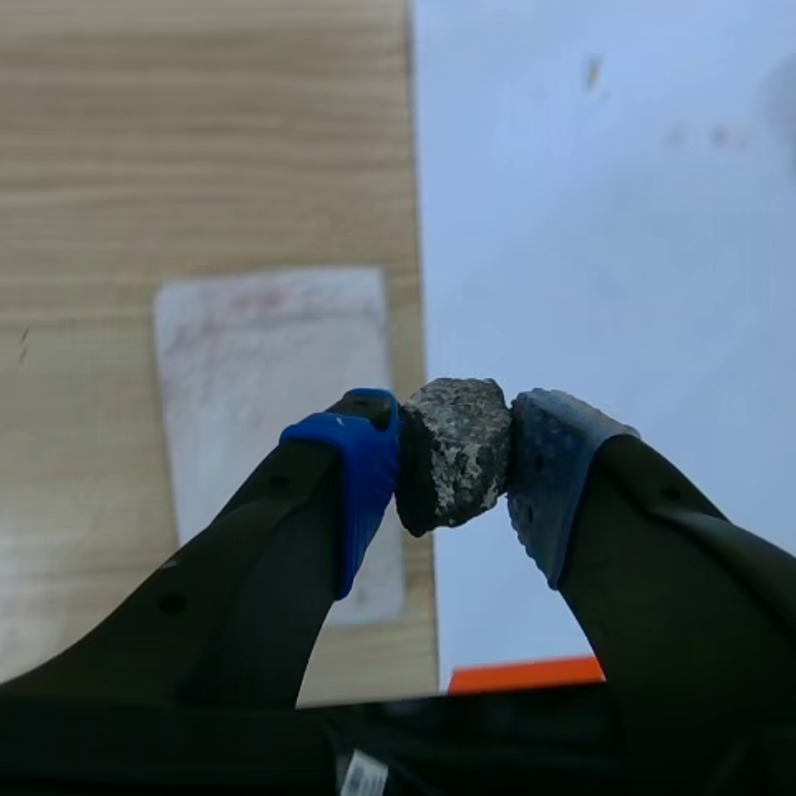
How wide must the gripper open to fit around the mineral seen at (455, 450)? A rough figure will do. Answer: About 2 centimeters.
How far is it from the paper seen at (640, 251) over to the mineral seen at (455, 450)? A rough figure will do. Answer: About 10 centimeters.
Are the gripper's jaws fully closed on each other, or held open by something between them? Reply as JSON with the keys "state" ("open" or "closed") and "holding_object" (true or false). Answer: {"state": "open", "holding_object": true}
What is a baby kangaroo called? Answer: A baby kangaroo is called a joey.
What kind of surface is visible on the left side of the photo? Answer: Light wood-grain surface
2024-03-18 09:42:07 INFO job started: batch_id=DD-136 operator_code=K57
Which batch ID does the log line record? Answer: The batch ID is DD-136.
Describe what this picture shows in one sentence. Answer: A black gripper with blue and grey-blue fingertip pads holds a rough dark grey stone above a light wooden surface and a large white area.
